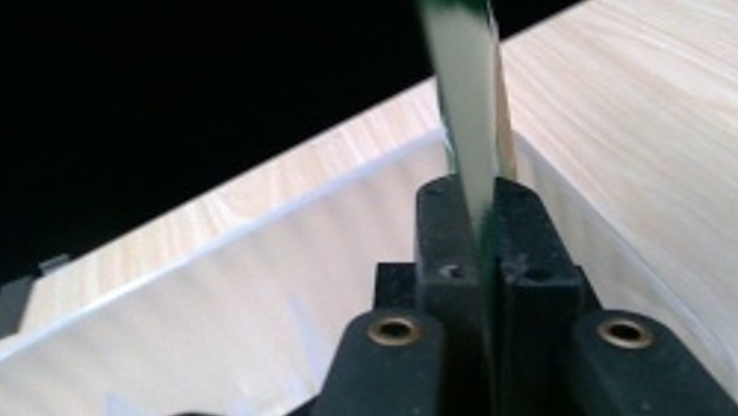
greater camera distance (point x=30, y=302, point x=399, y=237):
point x=30, y=302
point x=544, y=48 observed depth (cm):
40.0
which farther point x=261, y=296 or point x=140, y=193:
point x=140, y=193
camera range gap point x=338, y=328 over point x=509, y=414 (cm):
18.6
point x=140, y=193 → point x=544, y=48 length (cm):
70.0
